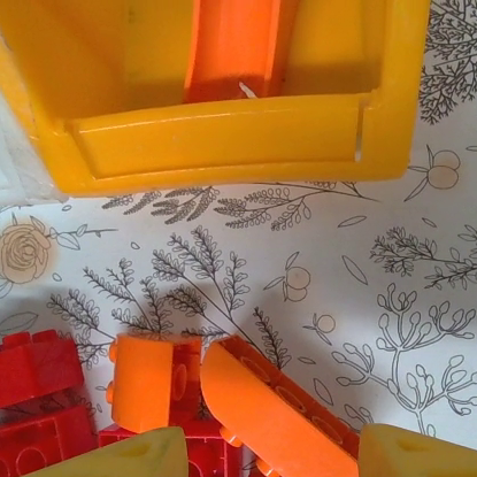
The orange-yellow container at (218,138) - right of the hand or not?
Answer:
Nope.
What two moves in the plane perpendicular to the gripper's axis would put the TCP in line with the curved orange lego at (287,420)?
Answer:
0.5 centimetres to the right, 2.8 centimetres down.
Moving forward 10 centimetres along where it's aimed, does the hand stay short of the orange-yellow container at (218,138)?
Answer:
Nope.
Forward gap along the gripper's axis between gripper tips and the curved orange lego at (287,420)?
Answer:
Approx. 3.8 centimetres.
